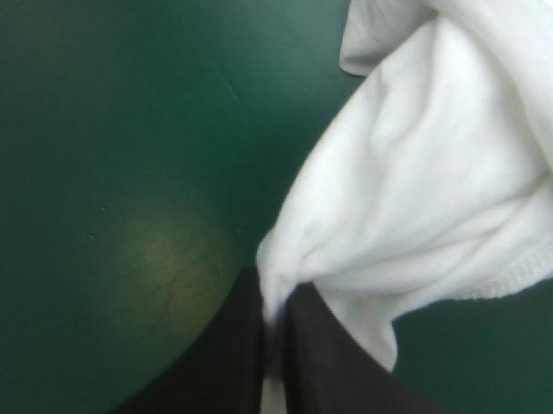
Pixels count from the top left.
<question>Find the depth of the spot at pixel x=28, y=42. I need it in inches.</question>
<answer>Approx. 7.0 inches</answer>
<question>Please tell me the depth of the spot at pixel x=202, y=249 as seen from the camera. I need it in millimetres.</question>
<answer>Approx. 184 millimetres</answer>
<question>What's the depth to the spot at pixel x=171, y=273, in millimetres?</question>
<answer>Approx. 188 millimetres</answer>
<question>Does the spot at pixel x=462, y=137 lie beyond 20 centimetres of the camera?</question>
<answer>Nope</answer>
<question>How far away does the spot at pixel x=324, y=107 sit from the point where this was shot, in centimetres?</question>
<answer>Approx. 16.7 centimetres</answer>
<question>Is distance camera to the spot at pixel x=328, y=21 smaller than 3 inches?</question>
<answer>Nope</answer>
